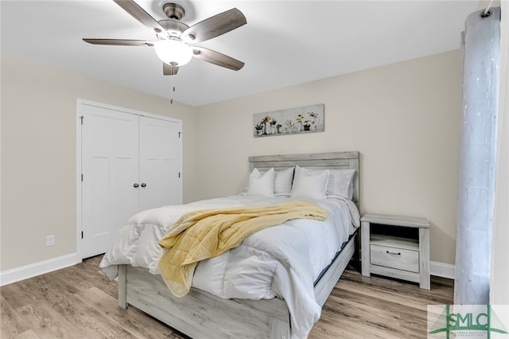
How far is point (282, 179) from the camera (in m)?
3.168
